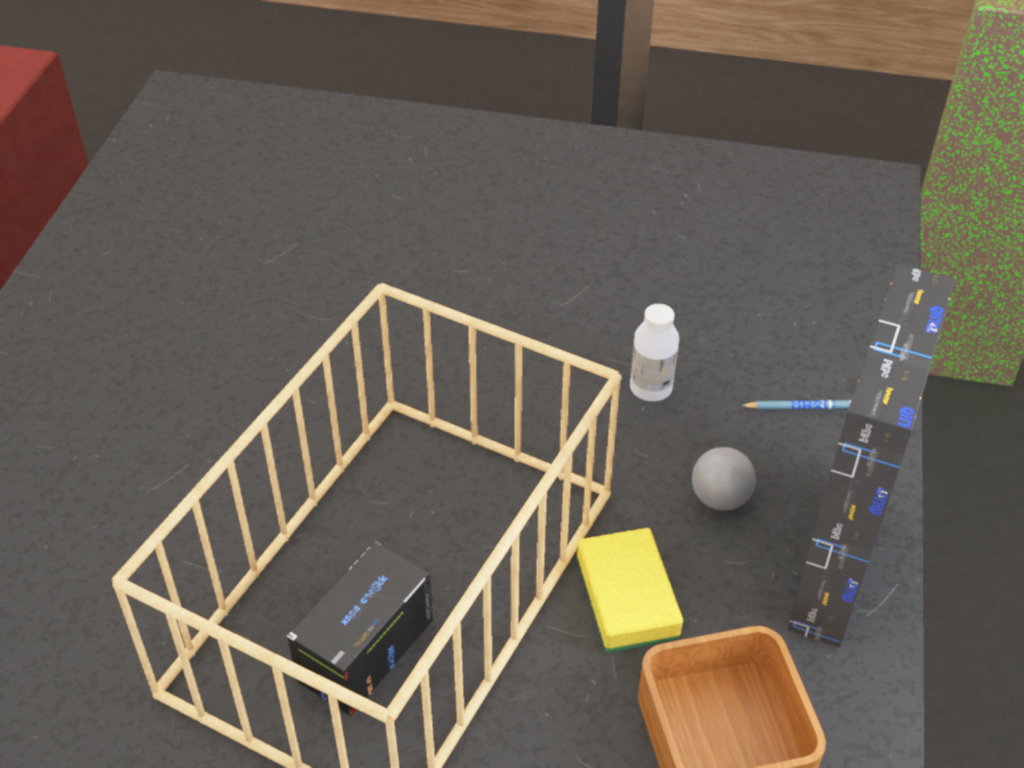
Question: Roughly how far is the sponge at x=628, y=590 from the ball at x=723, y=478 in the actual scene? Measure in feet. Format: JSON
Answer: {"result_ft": 0.5}

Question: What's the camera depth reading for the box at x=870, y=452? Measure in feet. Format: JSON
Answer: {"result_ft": 3.5}

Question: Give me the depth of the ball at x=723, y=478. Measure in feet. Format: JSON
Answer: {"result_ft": 4.3}

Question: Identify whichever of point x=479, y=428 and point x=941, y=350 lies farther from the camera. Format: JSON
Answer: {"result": "point x=941, y=350"}

